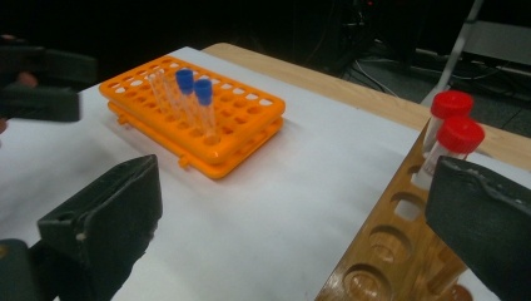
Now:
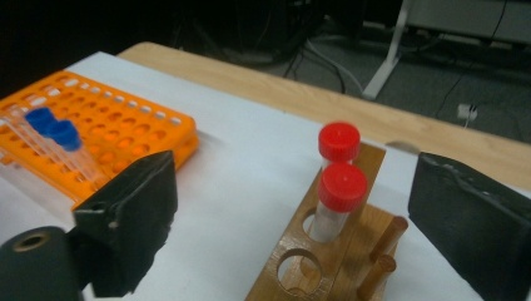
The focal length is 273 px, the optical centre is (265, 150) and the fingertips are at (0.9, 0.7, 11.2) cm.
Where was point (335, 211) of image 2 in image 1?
[453, 153]
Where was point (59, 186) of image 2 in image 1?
[169, 142]
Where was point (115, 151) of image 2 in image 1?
[219, 118]
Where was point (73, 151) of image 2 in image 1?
[205, 105]
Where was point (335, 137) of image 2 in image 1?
[449, 100]
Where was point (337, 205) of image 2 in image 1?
[459, 145]
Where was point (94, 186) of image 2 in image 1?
[209, 141]
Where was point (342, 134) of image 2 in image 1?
[456, 99]
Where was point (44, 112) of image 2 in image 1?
[188, 72]
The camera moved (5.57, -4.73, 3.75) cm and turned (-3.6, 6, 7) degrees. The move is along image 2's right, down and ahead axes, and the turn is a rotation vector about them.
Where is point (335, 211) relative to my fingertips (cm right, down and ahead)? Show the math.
In image 1: (453, 153)
Lens distortion: small
With the camera's turn undone = (453, 153) rotated by (3.6, -6, -7) degrees = (412, 116)
Disparity in y = 116 - 211 = -95 px
Pixels from centre = 116 - 150 = -34 px
Depth = (focal length * move down - pixels from centre * move ahead) / disparity = (273 * (-4.73) - (-34) * 3.75) / (-95) = (-1291.29 - (-127.5)) / (-95) = -1163.79 / (-95) = 12.3 cm
Right of the camera = (x - centre x) * depth / focal length = (335 - 265) * 12.3 / 273 = 3.2 cm
Down from the camera = (y - centre y) * depth / focal length = (211 - 150) * 12.3 / 273 = 2.7 cm
Offset = (right, down, depth) - fingertips = (3.2, 2.7, 12.3) - (0.9, 0.7, 11.2) = (2.3, 2.0, 1.1) cm
Between the fingers? no
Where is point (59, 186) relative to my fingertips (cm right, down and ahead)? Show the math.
In image 1: (169, 142)
Lens distortion: small
With the camera's turn undone = (169, 142) rotated by (3.6, -6, -7) degrees = (134, 138)
Disparity in x = 134 - 59 = 75 px
Pixels from centre = 134 - 265 = -131 px
Depth = (focal length * move right - pixels from centre * move ahead) / disparity = (273 * 5.57 - (-131) * 3.75) / 75 = (1520.61 - (-491.25)) / 75 = 2011.86 / 75 = 26.8 cm
Right of the camera: about -20.4 cm
Down from the camera: about 3.6 cm
Offset = (right, down, depth) - fingertips = (-20.4, 3.6, 26.8) - (0.9, 0.7, 11.2) = (-21.3, 2.9, 15.6) cm
Between the fingers? no
